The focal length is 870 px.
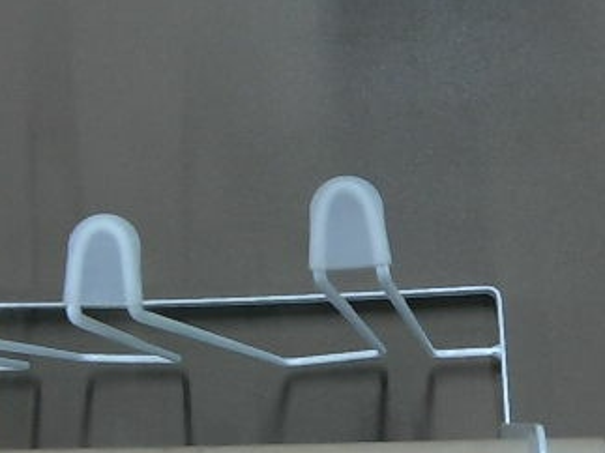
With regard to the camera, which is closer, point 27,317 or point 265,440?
point 265,440

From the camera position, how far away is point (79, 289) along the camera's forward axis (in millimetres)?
229

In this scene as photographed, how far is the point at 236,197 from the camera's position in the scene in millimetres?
391

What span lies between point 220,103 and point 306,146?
0.04m

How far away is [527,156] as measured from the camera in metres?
0.37

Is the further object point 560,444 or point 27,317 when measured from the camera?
point 27,317

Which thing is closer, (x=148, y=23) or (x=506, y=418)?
(x=506, y=418)

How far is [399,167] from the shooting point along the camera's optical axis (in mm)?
382

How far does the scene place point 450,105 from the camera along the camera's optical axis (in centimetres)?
38.4

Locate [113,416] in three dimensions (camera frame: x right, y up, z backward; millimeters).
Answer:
(-81, -82, -378)

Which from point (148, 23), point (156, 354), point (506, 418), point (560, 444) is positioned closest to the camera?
point (560, 444)

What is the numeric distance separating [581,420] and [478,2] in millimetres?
190

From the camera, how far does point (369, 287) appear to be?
0.37 meters

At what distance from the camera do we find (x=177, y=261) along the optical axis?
0.39m

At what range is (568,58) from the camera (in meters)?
0.38

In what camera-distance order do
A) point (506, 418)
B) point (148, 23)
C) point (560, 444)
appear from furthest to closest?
point (148, 23)
point (506, 418)
point (560, 444)

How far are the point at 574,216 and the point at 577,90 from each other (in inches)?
2.24

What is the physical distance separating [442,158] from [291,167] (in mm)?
68

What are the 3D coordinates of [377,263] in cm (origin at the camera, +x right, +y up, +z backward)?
(1.9, -0.9, -21.9)

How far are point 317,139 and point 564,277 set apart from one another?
0.409 feet

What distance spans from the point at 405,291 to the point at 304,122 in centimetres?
9.0

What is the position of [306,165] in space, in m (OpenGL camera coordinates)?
(0.002, 0.027, -0.389)

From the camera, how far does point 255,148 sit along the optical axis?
395mm
